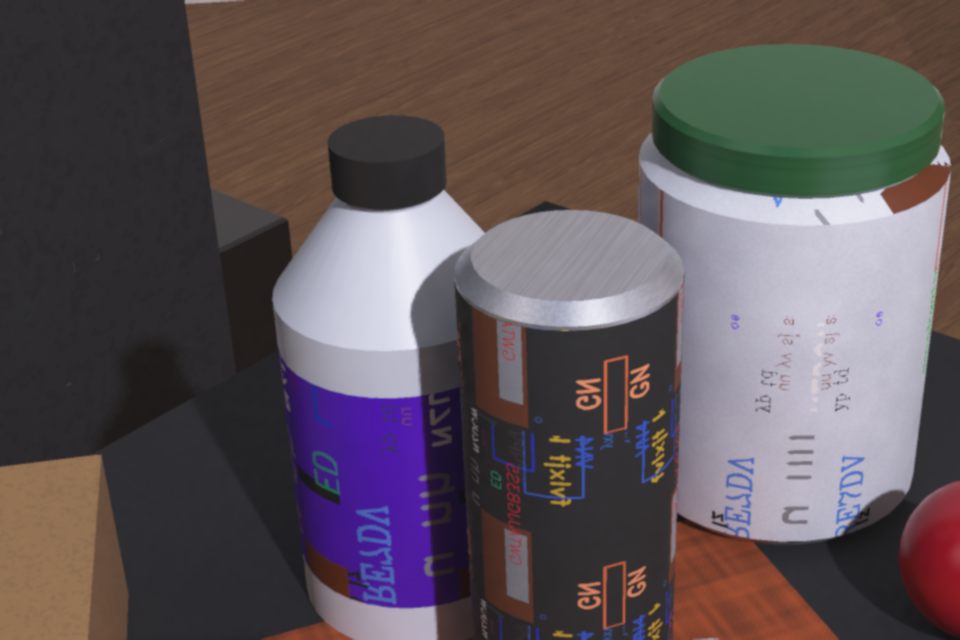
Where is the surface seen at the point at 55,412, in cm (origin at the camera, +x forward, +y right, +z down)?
(84.6, -23.0, 5.0)

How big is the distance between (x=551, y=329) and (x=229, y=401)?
9.63 inches

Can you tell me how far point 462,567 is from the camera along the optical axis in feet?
1.41

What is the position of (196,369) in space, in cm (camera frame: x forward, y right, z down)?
(91.7, -16.7, 2.9)

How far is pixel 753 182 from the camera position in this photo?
416 millimetres

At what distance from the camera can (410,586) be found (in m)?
0.43

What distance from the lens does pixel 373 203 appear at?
1.287 ft

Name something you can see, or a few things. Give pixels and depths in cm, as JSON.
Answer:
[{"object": "bottle", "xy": [380, 388], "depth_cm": 39.8}]

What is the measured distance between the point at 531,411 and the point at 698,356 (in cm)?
11.0

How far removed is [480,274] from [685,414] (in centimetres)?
13.1

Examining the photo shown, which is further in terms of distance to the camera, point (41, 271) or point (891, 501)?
point (41, 271)

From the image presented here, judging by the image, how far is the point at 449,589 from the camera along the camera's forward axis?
0.43m

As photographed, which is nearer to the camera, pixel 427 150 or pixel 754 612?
pixel 427 150

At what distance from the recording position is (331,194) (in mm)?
2839

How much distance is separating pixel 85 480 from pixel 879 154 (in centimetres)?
23.2

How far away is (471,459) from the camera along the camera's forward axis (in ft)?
1.23

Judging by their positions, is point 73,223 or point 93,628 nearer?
point 93,628

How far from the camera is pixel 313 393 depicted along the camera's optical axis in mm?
408
